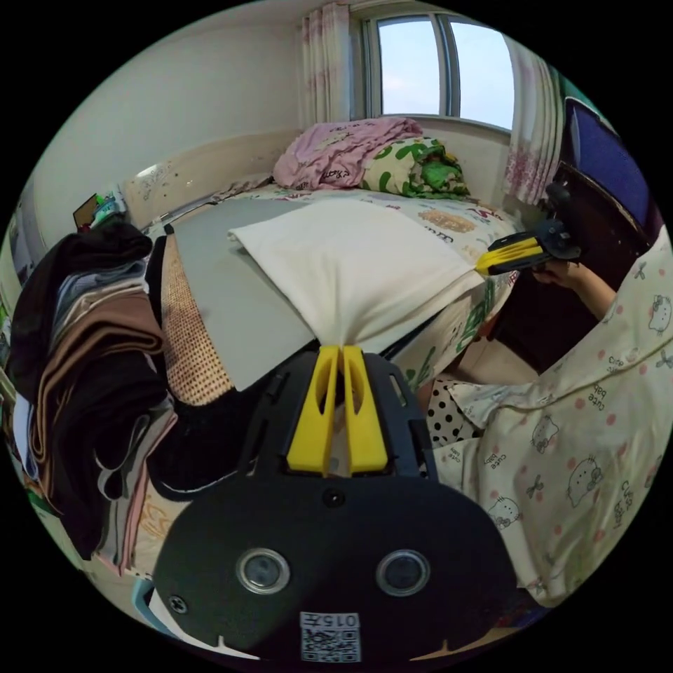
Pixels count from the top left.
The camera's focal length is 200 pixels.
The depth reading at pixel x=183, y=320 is 11.8 in.
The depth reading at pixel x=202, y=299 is 12.8 in.
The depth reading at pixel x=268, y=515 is 1.6 in.
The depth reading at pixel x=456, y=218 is 24.7 in.
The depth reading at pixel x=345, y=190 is 37.7 in.
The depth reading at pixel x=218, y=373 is 8.9 in.
